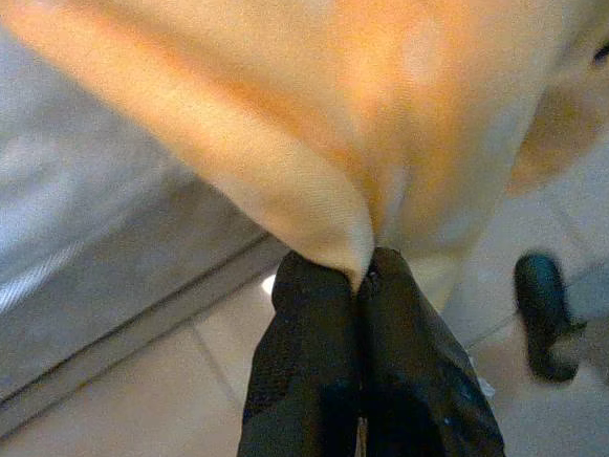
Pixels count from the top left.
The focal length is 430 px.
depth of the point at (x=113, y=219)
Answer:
~6 inches.
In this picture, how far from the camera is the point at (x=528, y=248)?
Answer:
~24 inches.
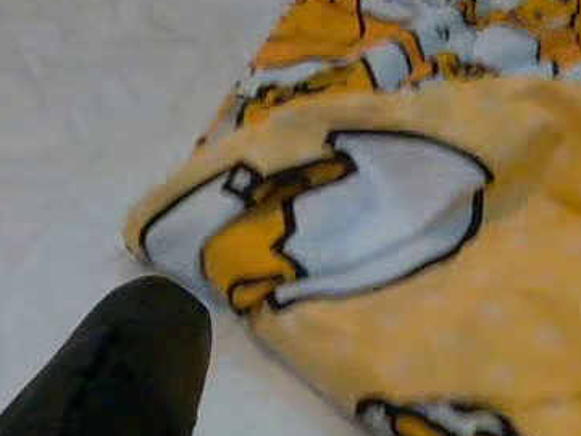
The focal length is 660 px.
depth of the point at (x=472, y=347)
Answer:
~10 inches.
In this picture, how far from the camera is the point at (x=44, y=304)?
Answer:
~15 inches.
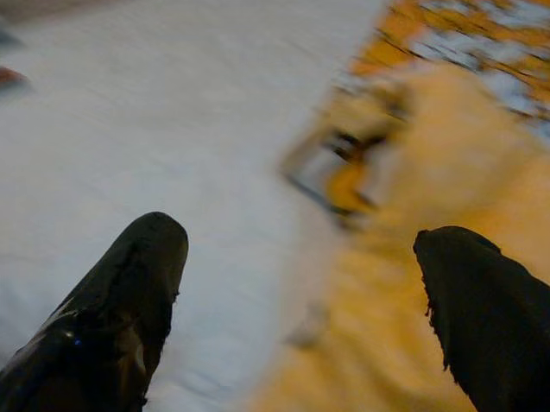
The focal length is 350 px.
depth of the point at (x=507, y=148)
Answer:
~8 inches.
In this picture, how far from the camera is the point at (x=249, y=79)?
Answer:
~23 inches.
